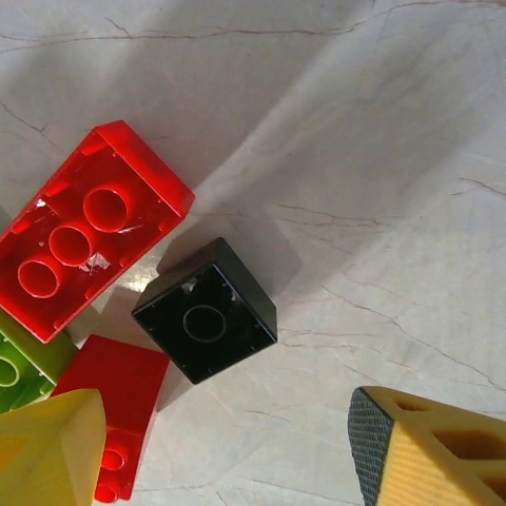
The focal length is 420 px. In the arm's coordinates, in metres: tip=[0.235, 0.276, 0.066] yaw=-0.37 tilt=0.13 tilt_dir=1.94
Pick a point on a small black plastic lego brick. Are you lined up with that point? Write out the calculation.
Small black plastic lego brick: pixel (206, 311)
Spot straight below the gripper: (235, 335)
Offset right in the image: about -0.008 m
Offset up in the image: about 0.008 m
Image right, in the arm's axes = (cos(yaw), sin(yaw)) = (cos(-0.37), sin(-0.37)) = (0.932, -0.362)
Image up, in the arm's axes = (-sin(yaw), cos(yaw)) = (0.362, 0.932)
Move = offset right * image right + offset up * image up = -0.008 * (0.932, -0.362) + 0.008 * (0.362, 0.932) = (-0.005, 0.010) m
Target = tip + move = (0.235, 0.276) + (-0.005, 0.010) = (0.230, 0.286) m
Distance to move = sqrt((-0.005)^2 + 0.010^2) = 0.011 m
Lined up (within 0.02 m)? 0.011 < 0.02, so yes
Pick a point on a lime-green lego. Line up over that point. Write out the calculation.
Lime-green lego: pixel (6, 369)
Spot straight below the gripper: (235, 335)
Offset right in the image: about -0.078 m
Offset up in the image: about -0.021 m
Image right, in the arm's axes = (cos(yaw), sin(yaw)) = (cos(-0.37), sin(-0.37)) = (0.932, -0.362)
Image up, in the arm's axes = (-sin(yaw), cos(yaw)) = (0.362, 0.932)
Move = offset right * image right + offset up * image up = -0.078 * (0.932, -0.362) + (-0.021) * (0.362, 0.932) = (-0.080, 0.009) m
Target = tip + move = (0.235, 0.276) + (-0.080, 0.009) = (0.155, 0.285) m
Distance to move = sqrt((-0.080)^2 + 0.009^2) = 0.081 m
Lined up before moving (within 0.02 m)? 0.081 >= 0.02, so no
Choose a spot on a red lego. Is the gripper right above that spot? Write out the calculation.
Red lego: pixel (114, 199)
Spot straight below the gripper: (235, 335)
Offset right in the image: about -0.034 m
Offset up in the image: about 0.040 m
Image right, in the arm's axes = (cos(yaw), sin(yaw)) = (cos(-0.37), sin(-0.37)) = (0.932, -0.362)
Image up, in the arm's axes = (-sin(yaw), cos(yaw)) = (0.362, 0.932)
Move = offset right * image right + offset up * image up = -0.034 * (0.932, -0.362) + 0.040 * (0.362, 0.932) = (-0.017, 0.050) m
Target = tip + move = (0.235, 0.276) + (-0.017, 0.050) = (0.218, 0.326) m
Distance to move = sqrt((-0.017)^2 + 0.050^2) = 0.053 m
Lined up (within 0.02 m)? 0.053 >= 0.02, so no
